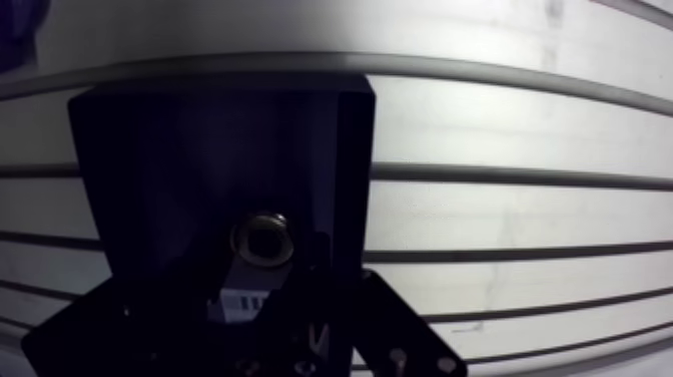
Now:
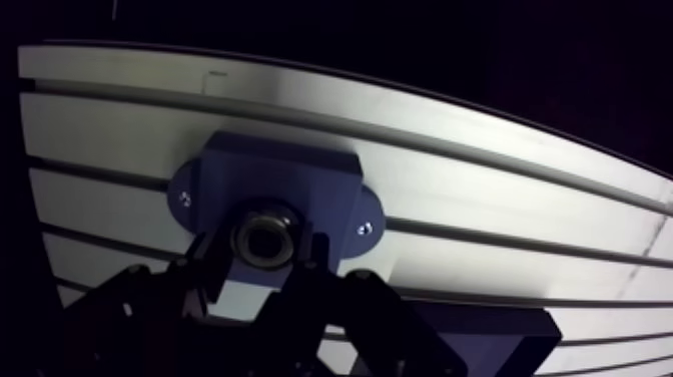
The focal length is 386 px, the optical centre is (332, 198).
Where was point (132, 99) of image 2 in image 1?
out of view
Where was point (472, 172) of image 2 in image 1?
out of view
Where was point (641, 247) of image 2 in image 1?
out of view
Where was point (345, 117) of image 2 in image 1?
out of view
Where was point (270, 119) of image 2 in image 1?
out of view
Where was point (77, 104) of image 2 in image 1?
out of view
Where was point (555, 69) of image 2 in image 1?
out of view
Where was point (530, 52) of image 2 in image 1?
out of view
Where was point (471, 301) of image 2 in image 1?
[196, 71]
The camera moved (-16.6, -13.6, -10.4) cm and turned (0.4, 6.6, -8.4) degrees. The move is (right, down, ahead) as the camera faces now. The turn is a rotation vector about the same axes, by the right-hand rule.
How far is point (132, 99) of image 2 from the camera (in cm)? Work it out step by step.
Match in image 1: out of view, so can't triangulate
Estimated depth ≈ 18.0 cm
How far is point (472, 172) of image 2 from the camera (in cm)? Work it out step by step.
Match in image 1: out of view, so can't triangulate
Estimated depth ≈ 20.4 cm
